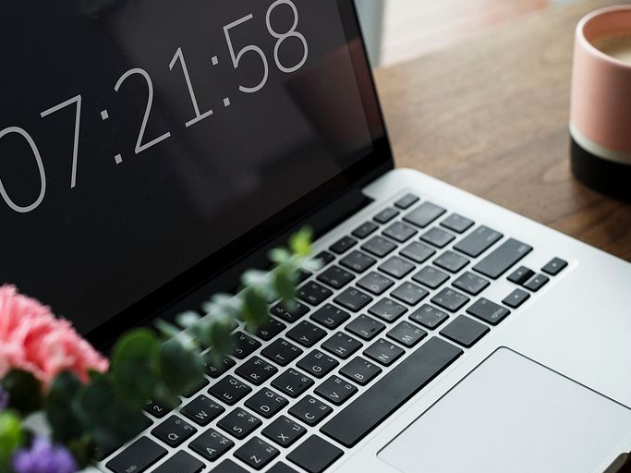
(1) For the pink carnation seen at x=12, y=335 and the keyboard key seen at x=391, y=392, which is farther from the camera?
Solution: the keyboard key
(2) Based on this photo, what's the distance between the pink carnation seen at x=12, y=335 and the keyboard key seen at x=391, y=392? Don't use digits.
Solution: forty centimetres
